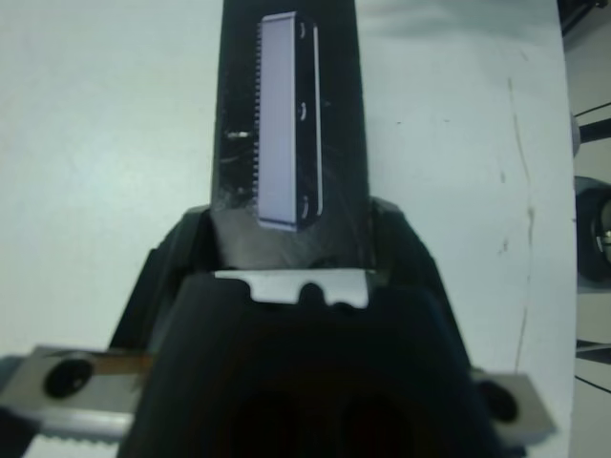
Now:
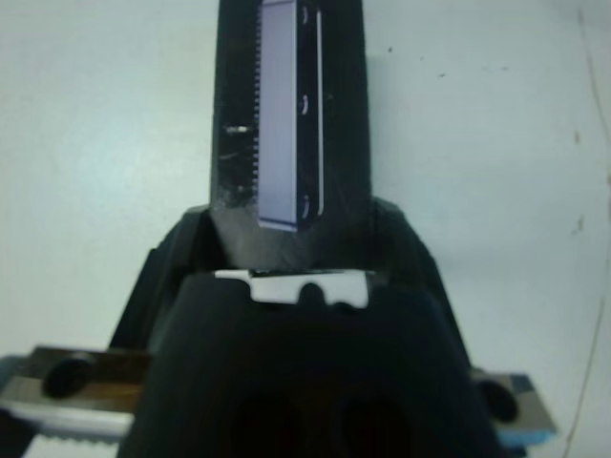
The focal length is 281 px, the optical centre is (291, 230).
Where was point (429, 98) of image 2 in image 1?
[388, 140]
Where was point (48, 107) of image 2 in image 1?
[69, 116]
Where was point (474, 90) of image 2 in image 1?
[422, 136]
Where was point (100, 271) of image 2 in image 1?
[101, 262]
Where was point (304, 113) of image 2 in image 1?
moved
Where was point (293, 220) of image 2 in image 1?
moved
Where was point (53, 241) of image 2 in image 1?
[60, 233]
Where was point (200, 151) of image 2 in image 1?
[201, 165]
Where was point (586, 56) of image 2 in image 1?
[512, 115]
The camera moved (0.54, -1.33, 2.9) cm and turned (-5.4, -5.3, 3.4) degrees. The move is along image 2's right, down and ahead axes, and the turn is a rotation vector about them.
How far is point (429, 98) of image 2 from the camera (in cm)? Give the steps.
In image 1: (388, 140)
Lens distortion: small
Corrected for the turn = (388, 140) rotated by (5.4, 5.3, -3.4) degrees = (416, 99)
Shift in x = 416 - 429 = -13 px
Pixels from centre = 416 - 291 = 125 px
Depth = (focal length * move right - pixels from centre * move ahead) / shift = (281 * 0.54 - 125 * 2.9) / (-13) = (151.74 - 362.5) / (-13) = -210.76 / (-13) = 16.2 cm
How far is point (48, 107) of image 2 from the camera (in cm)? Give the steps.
In image 1: (69, 116)
Lens distortion: small
Corrected for the turn = (69, 116) rotated by (5.4, 5.3, -3.4) degrees = (94, 105)
Shift in x = 94 - 48 = 46 px
Pixels from centre = 94 - 291 = -197 px
Depth = (focal length * move right - pixels from centre * move ahead) / shift = (281 * 0.54 - (-197) * 2.9) / 46 = (151.74 - (-571.3)) / 46 = 723.04 / 46 = 15.7 cm
